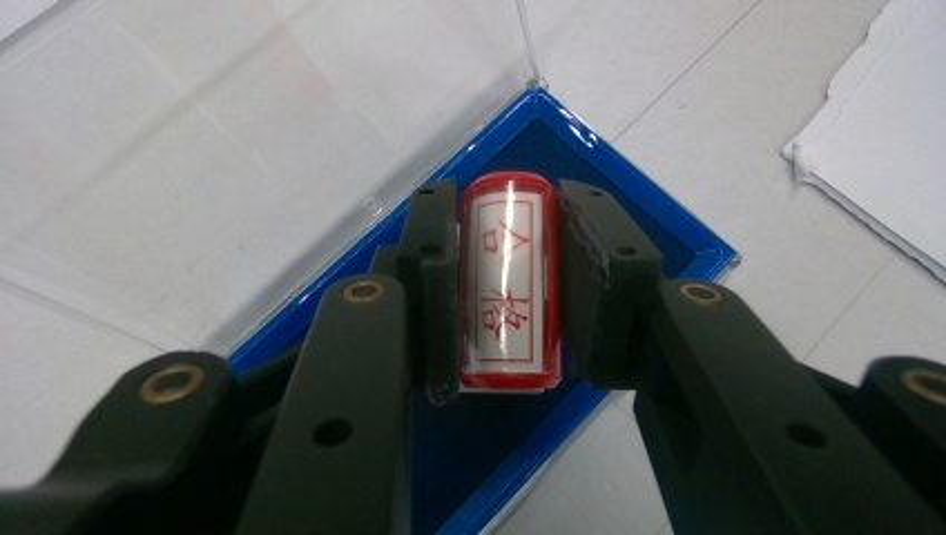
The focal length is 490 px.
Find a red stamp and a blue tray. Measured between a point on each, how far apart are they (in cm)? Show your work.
Red stamp: pixel (509, 293), depth ≈ 10.3 cm
Blue tray: pixel (670, 239), depth ≈ 14.5 cm
Gap in the image plane ≈ 5.3 cm
Depth gap = 14.5 - 10.3 = 4.2 cm
Total distance = sqrt(gap in the image plane^2 + depth gap^2) = sqrt(5.3^2 + 4.2^2) = 6.8 cm
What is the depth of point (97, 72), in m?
0.18
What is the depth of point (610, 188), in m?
0.15
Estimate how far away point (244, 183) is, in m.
0.17
